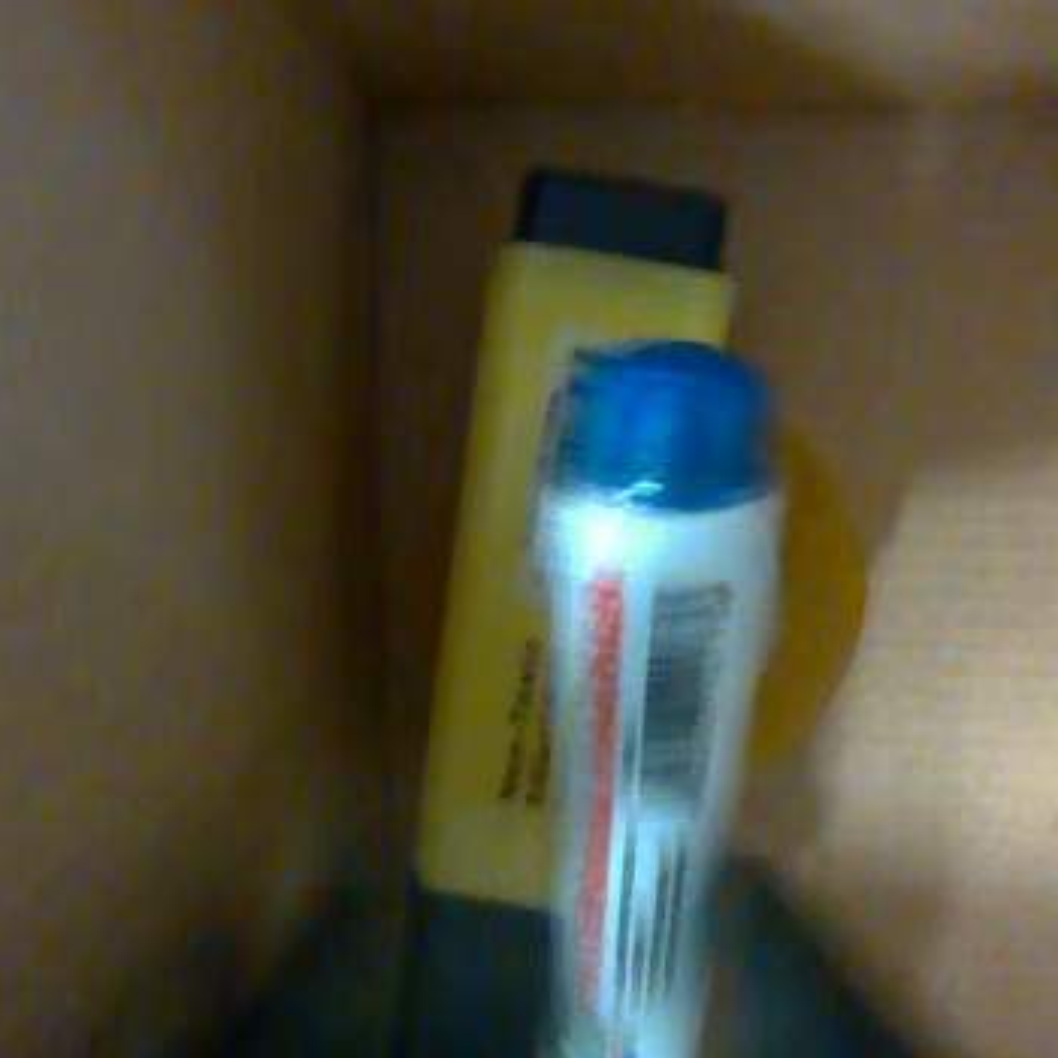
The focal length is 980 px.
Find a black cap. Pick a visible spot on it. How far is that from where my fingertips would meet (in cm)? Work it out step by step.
Where the fingertips would meet: pixel (563, 901), depth ≈ 9.5 cm
Black cap: pixel (618, 216), depth ≈ 10.1 cm
Forward = object depth - fingertip depth = 10.1 - 9.5 = 0.6 cm
Right of the fingertips ≈ 0.6 cm
Down from the fingertips ≈ -6.8 cm
Distance = √(forward² + right² + down²) = √(0.6² + 0.6² + (-6.8)²) = 6.9 cm
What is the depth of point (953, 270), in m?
0.129
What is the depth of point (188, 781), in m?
0.083
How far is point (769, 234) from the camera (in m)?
0.129
